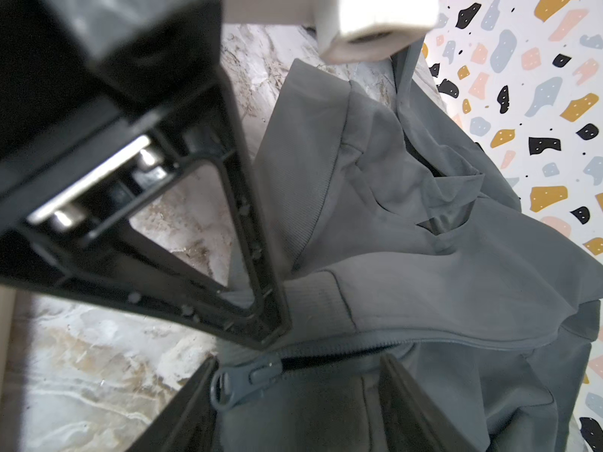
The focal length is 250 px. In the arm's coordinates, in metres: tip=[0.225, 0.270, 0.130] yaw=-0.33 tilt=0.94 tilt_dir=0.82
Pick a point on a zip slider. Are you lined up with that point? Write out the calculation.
Zip slider: at (234, 382)
Spot straight below the gripper: (293, 367)
Offset right in the picture ≈ -0.022 m
Offset up in the picture ≈ -0.003 m
Picture right, in the arm's axes = (cos(yaw), sin(yaw)) = (cos(-0.33), sin(-0.33)) = (0.946, -0.324)
Picture up, in the arm's axes = (-sin(yaw), cos(yaw)) = (0.324, 0.946)
Move = offset right * picture right + offset up * picture up = -0.022 * (0.946, -0.324) + (-0.003) * (0.324, 0.946) = (-0.022, 0.004) m
Target = tip + move = (0.225, 0.270) + (-0.022, 0.004) = (0.203, 0.274) m
Distance to move = sqrt((-0.022)^2 + 0.004^2) = 0.022 m
Lined up (within 0.02 m)? 0.022 >= 0.02, so no
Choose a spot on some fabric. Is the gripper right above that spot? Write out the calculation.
Fabric: at (372, 196)
Spot straight below the gripper: (293, 367)
Offset right in the picture ≈ 0.139 m
Offset up in the picture ≈ 0.136 m
Picture right, in the arm's axes = (cos(yaw), sin(yaw)) = (cos(-0.33), sin(-0.33)) = (0.946, -0.324)
Picture up, in the arm's axes = (-sin(yaw), cos(yaw)) = (0.324, 0.946)
Move = offset right * picture right + offset up * picture up = 0.139 * (0.946, -0.324) + 0.136 * (0.324, 0.946) = (0.176, 0.084) m
Target = tip + move = (0.225, 0.270) + (0.176, 0.084) = (0.401, 0.354) m
Distance to move = sqrt(0.176^2 + 0.084^2) = 0.195 m
Lined up (within 0.02 m)? 0.195 >= 0.02, so no
